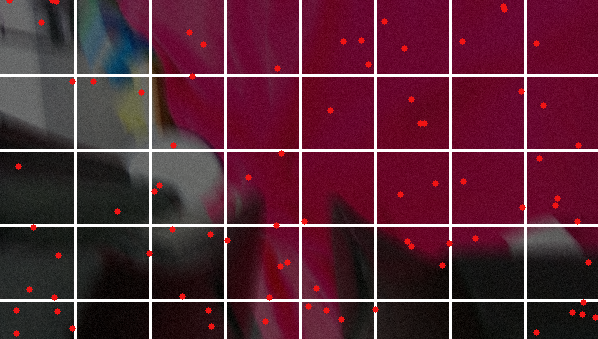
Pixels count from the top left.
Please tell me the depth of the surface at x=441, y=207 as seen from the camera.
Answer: Looking through the camera, the surface at x=441, y=207 is about 0.176 m away.
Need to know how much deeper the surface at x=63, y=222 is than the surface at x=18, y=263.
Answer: Along the depth axis, the surface at x=63, y=222 lies beyond the surface at x=18, y=263 by 0.103 m.
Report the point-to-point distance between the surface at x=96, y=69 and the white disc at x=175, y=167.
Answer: As the crow flies, the surface at x=96, y=69 to the white disc at x=175, y=167 is 0.322 m.
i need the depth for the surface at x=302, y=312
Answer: The surface at x=302, y=312 is at a depth of 0.241 m.
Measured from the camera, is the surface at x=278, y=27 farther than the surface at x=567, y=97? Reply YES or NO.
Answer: YES
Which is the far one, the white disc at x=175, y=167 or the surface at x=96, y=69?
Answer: When the white disc at x=175, y=167 and the surface at x=96, y=69 are compared by camera distance, the farther is the surface at x=96, y=69.
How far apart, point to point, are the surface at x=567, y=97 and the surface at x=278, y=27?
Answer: The distance from the surface at x=567, y=97 to the surface at x=278, y=27 is 0.181 m.
